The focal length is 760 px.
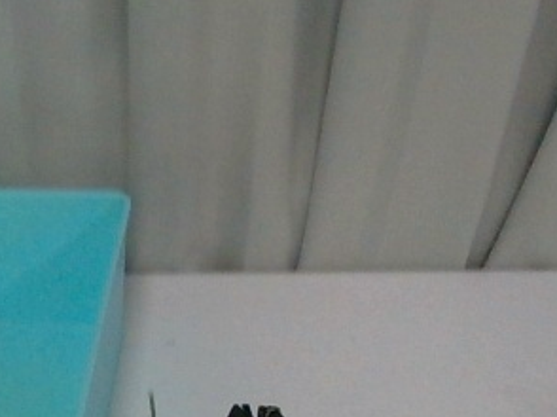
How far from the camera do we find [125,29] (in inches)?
17.73

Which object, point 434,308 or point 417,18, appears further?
point 434,308

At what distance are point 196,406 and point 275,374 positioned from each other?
0.060 meters

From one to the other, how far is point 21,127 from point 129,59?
0.279 feet

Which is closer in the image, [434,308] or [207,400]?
[207,400]

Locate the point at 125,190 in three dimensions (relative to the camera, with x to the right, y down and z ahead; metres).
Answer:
(-0.104, -0.012, 0.506)

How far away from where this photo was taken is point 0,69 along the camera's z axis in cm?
44.7

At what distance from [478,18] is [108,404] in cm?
31.1

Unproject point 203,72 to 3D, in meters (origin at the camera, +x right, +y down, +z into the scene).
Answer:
(-0.046, -0.082, 0.464)

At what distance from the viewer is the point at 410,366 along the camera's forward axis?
1.635ft

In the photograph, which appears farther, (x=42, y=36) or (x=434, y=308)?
(x=434, y=308)

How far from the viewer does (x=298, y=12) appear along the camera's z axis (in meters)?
0.457

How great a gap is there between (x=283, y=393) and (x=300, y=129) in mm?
168

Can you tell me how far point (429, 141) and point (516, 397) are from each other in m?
0.170

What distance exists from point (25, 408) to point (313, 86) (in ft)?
0.866

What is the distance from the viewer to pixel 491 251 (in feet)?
1.946

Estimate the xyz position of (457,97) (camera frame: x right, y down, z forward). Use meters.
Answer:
(0.110, -0.069, 0.497)

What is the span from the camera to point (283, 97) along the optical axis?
0.480 m

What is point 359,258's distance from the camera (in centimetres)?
57.2

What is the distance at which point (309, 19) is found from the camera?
462 mm

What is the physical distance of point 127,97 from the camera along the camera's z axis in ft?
1.547
